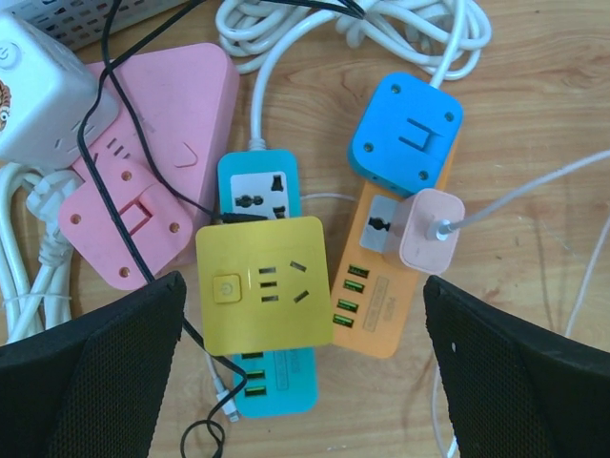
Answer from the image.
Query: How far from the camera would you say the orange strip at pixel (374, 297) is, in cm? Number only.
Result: 24.8
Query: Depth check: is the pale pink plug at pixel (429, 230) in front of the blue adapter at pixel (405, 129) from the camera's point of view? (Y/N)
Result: Y
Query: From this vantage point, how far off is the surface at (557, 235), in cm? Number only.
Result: 29.4
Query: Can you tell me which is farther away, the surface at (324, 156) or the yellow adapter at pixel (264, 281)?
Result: surface at (324, 156)
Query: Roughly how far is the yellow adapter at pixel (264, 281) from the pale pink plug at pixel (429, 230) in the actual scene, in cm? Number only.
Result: 8.6
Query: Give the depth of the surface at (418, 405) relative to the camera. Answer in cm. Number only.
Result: 27.3
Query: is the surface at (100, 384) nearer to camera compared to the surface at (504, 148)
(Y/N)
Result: Y
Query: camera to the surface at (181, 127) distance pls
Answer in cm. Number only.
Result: 24.5
